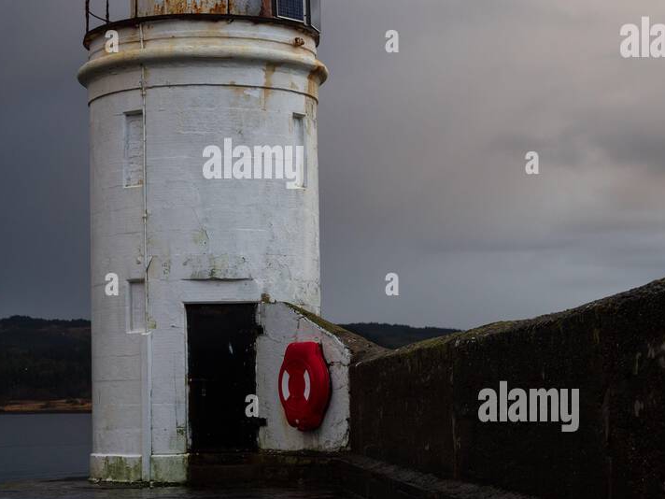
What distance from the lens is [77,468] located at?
237ft

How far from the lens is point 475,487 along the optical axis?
10.2m

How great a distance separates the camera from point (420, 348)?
12.6m

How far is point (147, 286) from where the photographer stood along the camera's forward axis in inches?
722

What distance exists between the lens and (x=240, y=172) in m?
18.4

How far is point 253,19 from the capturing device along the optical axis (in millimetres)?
18585

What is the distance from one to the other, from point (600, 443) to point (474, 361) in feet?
9.47

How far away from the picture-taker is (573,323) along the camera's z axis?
7892mm

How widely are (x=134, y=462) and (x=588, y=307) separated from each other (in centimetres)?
1186

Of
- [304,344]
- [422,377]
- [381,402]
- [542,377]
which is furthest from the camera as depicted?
[304,344]

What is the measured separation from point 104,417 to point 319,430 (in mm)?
3271

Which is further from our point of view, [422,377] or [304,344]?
[304,344]

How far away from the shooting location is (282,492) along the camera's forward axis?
1618 cm

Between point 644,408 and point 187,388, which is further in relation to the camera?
point 187,388

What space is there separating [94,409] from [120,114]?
434cm

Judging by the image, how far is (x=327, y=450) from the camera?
17.7 metres

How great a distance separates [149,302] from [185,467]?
7.78ft

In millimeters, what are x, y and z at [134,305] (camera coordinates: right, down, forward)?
(-2845, 802, 18521)

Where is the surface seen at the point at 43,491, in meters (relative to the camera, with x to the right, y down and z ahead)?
(-3.93, 3.28, 17.47)

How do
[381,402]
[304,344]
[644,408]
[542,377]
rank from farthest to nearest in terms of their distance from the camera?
[304,344] → [381,402] → [542,377] → [644,408]

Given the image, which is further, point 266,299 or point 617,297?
point 266,299

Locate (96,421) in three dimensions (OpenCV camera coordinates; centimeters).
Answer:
(-350, 256, 1910)

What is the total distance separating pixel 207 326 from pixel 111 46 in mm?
4323
